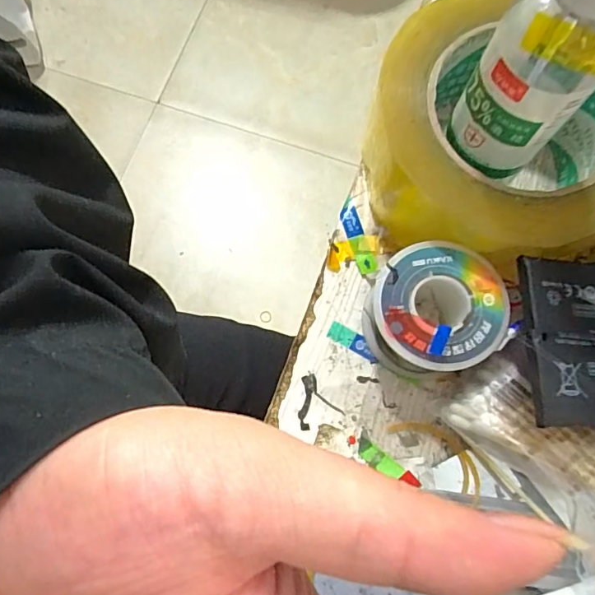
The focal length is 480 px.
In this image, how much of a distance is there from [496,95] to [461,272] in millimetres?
66

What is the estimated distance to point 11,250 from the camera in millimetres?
117

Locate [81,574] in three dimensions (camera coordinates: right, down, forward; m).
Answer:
(-0.038, 0.049, 0.080)

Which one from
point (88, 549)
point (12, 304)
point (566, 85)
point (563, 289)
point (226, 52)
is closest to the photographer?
point (88, 549)

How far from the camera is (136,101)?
1.139 metres

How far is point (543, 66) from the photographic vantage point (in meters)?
0.164

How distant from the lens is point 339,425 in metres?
0.214

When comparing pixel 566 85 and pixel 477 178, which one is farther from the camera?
pixel 477 178

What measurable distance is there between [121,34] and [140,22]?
5.7cm

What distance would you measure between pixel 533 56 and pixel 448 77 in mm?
87

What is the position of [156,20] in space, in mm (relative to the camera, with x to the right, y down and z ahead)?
(-358, -689, 1249)

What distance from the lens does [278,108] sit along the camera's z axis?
1169 mm

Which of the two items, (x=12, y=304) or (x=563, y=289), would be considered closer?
(x=12, y=304)

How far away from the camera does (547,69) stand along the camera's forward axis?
0.164 metres

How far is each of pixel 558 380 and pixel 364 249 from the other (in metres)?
0.102

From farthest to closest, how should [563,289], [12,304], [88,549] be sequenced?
[563,289]
[12,304]
[88,549]

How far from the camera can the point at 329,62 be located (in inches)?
47.73

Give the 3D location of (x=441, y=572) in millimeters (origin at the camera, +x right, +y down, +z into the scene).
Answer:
(25, 48, 81)

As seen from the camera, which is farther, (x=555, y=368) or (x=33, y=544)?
(x=555, y=368)

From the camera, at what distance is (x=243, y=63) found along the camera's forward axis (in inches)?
47.09

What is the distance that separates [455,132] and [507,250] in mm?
56

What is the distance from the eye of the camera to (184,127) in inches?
44.97

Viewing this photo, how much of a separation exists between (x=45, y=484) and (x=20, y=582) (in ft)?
0.067
